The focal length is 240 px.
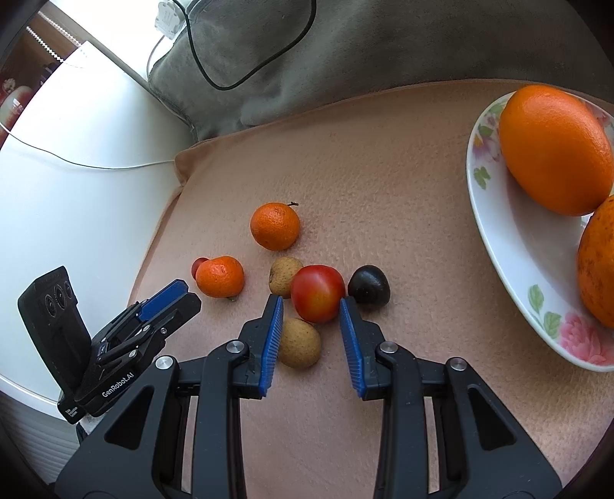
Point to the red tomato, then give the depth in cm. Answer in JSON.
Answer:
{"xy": [317, 293], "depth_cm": 12.0}

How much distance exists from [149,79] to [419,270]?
1.500 ft

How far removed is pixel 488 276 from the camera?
95 millimetres

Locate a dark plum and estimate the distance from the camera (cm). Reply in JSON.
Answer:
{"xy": [369, 286], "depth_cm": 11.4}

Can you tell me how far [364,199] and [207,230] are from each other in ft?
0.617

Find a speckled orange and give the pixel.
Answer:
(599,265)

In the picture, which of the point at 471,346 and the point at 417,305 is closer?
the point at 471,346

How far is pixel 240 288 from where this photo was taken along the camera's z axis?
0.183m

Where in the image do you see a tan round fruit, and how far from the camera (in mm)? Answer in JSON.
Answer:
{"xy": [283, 273], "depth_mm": 146}

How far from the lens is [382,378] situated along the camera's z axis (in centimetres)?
6.4

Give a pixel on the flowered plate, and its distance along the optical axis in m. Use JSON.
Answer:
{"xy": [495, 230], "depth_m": 0.081}

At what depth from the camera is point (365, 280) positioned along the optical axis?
116 millimetres

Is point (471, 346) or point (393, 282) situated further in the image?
point (393, 282)

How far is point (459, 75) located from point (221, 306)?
29.0 cm

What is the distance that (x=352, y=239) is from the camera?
0.152 m

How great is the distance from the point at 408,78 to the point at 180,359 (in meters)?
0.340

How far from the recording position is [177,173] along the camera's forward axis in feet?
1.220

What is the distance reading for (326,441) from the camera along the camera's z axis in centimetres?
9.6

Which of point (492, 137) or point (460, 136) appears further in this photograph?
point (460, 136)

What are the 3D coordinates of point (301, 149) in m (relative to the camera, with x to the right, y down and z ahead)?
(-0.007, -0.094, 0.227)

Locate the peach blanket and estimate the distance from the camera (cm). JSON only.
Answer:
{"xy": [403, 161], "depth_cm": 15.5}

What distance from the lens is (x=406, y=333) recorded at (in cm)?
10.8

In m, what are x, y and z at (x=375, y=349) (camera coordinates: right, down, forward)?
(0.024, 0.038, 0.077)
